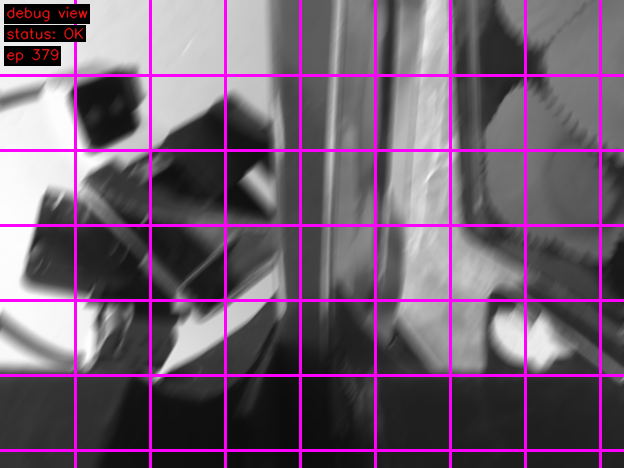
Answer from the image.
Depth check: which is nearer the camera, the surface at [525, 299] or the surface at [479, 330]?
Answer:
surface at [525, 299]
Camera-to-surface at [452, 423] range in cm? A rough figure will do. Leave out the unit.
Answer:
3
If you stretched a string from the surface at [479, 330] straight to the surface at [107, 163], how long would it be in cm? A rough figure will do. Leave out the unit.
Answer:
31
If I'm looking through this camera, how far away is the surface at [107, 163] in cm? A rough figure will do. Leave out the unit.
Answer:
24
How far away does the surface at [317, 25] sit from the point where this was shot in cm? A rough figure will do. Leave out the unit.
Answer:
7
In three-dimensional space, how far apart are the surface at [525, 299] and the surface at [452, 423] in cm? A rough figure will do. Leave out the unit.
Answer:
27
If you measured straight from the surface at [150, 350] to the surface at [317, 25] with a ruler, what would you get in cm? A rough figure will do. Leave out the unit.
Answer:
35
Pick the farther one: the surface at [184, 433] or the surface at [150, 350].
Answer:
surface at [150, 350]
